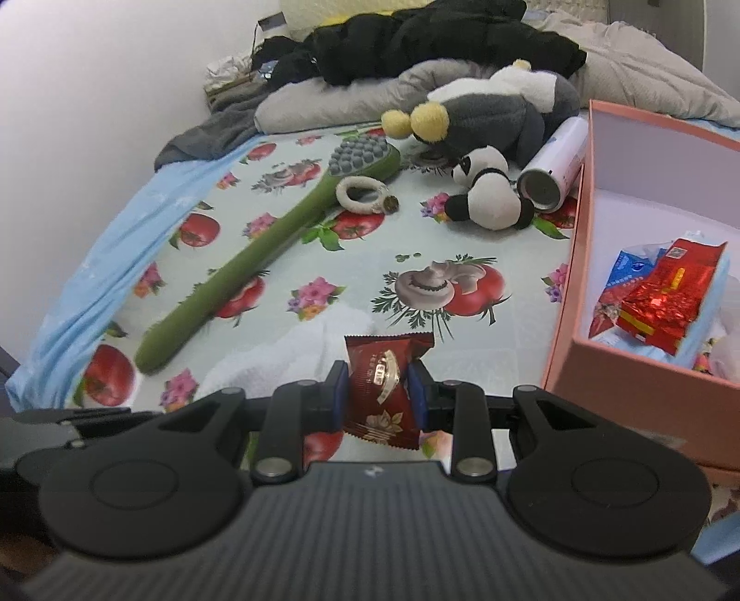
camera proximity the spot at pixel column 304, row 101 vs the spot at pixel column 188, row 374 - the spot at pixel column 188, row 374
Euclidean the spot at pixel column 148, row 283–the spot at pixel column 338, row 287 - 256 mm
camera range gap the spot at pixel column 418, row 147 over the spot at pixel column 148, row 283 - 151 mm
3D dist the spot at pixel column 395, row 511 to the spot at pixel column 91, row 400 - 382 mm
est. distance the spot at pixel column 188, row 374 to the spot at pixel column 418, row 147 - 464 mm
